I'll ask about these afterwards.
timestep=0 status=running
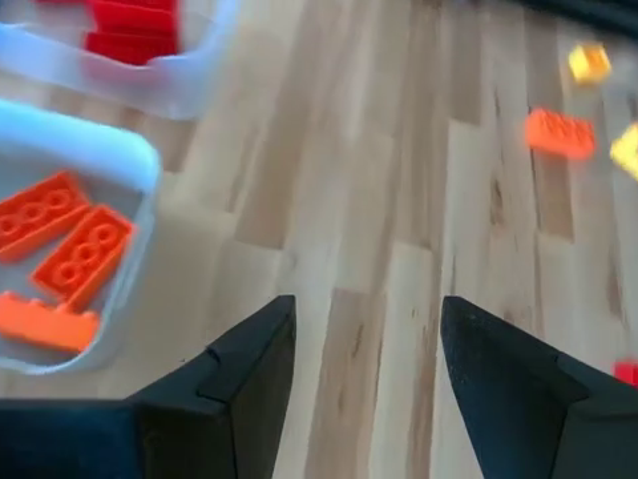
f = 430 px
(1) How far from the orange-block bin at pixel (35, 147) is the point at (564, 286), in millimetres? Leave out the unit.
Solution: 424
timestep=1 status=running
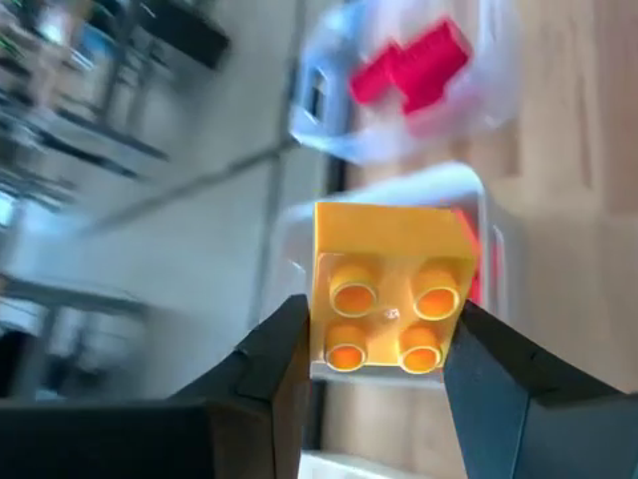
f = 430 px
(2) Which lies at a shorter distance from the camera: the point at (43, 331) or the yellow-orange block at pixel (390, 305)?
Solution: yellow-orange block at pixel (390, 305)
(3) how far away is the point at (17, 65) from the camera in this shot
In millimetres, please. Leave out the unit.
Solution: 3529
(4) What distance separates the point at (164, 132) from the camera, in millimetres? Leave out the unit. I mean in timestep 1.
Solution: 3863
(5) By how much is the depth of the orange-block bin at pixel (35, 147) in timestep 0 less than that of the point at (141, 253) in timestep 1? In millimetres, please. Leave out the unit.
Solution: 3088
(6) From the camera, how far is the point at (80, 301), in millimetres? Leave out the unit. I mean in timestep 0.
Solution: 275
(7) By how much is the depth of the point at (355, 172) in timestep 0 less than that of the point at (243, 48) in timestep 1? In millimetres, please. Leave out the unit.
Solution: 2778
